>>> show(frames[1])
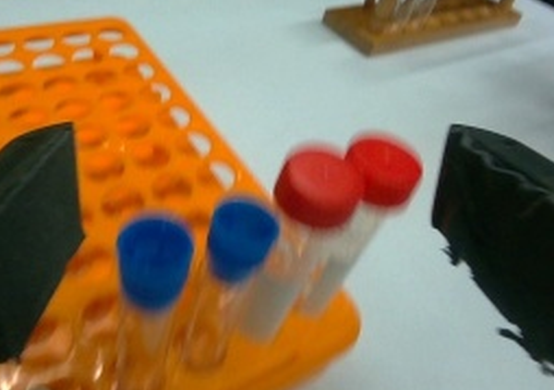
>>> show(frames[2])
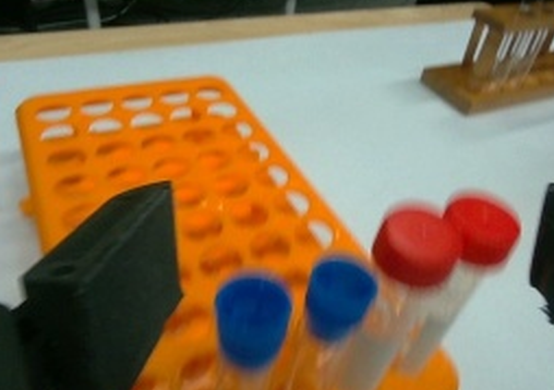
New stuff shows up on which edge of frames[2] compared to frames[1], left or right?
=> Left.
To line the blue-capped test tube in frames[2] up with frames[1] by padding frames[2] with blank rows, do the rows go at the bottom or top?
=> Bottom.
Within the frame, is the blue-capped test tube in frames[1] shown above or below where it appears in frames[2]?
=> Above.
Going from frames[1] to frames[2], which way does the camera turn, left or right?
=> Left.
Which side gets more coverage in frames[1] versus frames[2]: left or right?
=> Right.
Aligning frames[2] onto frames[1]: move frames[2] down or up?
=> Up.
